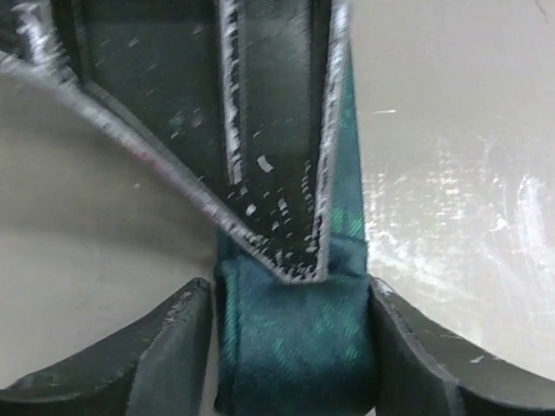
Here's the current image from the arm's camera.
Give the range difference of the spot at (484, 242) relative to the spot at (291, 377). 0.041 meters.
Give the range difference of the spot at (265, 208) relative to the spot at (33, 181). -0.049 meters.
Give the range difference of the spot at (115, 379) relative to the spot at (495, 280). -0.081 meters.
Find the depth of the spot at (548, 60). 0.178 meters.
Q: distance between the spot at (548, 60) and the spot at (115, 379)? 0.180 meters.
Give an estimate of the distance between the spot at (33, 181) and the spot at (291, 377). 0.105 meters.
